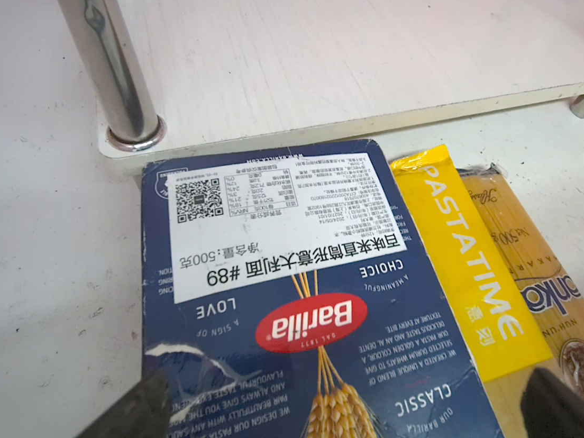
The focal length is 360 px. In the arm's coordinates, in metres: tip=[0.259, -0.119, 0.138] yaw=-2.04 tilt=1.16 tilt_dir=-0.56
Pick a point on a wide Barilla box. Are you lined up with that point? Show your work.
Wide Barilla box: pixel (301, 346)
Going straight down, the gripper lands at: (315, 425)
Offset right in the image ~ -0.008 m
Offset up in the image ~ 0.026 m
Image right, in the arm's axes = (cos(yaw), sin(yaw)) = (cos(-2.04), sin(-2.04)) = (-0.452, -0.892)
Image up, in the arm's axes = (-sin(yaw), cos(yaw)) = (0.892, -0.452)
Move = offset right * image right + offset up * image up = -0.008 * (-0.452, -0.892) + 0.026 * (0.892, -0.452) = (0.027, -0.005) m
Goal = tip + move = (0.259, -0.119) + (0.027, -0.005) = (0.286, -0.124) m
Distance to move = sqrt(0.027**2 + (-0.005)**2) = 0.027 m
Lined up (within 0.02 m)? 0.027 >= 0.02, so no
